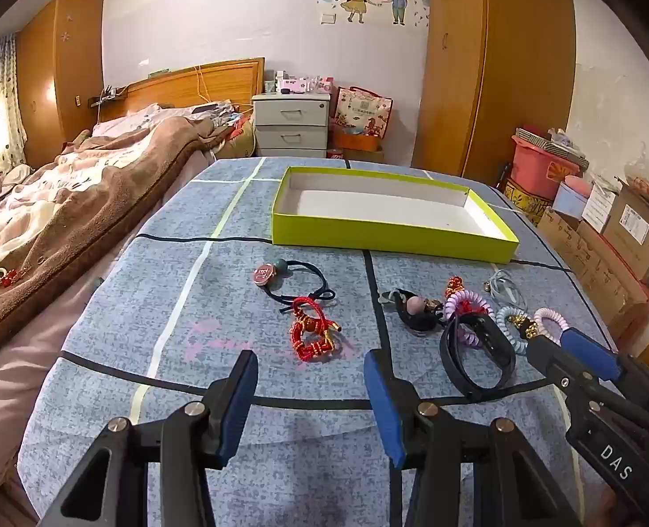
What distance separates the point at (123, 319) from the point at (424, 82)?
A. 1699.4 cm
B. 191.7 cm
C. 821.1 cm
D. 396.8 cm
B
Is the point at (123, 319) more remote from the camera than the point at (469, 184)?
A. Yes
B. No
B
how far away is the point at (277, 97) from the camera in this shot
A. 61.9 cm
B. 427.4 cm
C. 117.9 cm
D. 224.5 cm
C
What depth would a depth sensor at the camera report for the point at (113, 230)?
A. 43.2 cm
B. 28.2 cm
A
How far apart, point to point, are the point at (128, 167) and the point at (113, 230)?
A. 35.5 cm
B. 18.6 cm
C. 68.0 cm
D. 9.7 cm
A
